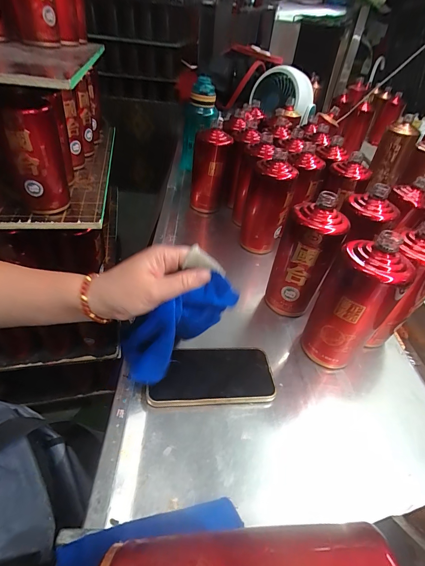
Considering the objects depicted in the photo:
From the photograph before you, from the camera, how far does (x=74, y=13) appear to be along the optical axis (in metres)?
0.636

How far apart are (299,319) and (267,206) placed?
9.03 inches

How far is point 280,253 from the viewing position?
0.447m

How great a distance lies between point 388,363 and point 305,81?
0.744 m

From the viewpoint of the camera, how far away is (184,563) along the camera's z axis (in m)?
0.167

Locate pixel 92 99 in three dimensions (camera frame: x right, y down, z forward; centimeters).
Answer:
(-27.9, -42.9, 69.8)

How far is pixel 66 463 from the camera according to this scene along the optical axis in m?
0.356

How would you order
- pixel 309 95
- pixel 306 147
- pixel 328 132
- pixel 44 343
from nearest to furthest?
pixel 306 147
pixel 328 132
pixel 44 343
pixel 309 95

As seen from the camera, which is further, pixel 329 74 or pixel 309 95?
pixel 329 74

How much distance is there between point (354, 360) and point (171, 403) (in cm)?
27.8

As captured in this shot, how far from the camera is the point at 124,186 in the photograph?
2.113 metres

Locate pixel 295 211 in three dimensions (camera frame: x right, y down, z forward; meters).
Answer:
(0.115, -0.100, 0.416)

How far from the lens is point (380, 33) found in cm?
131.5

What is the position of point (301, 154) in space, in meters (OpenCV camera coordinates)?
(0.175, -0.254, 0.591)

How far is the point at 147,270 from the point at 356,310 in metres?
0.242

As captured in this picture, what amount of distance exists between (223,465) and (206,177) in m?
0.545

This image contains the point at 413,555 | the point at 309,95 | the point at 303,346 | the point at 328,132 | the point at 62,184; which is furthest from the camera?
the point at 309,95

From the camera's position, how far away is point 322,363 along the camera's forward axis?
42.4 centimetres

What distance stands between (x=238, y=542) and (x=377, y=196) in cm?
45.1

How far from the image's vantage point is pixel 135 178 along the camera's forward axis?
203.5cm

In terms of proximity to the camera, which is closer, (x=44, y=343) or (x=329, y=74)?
(x=44, y=343)

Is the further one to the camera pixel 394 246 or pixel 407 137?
pixel 407 137

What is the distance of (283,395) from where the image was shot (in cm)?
38.1
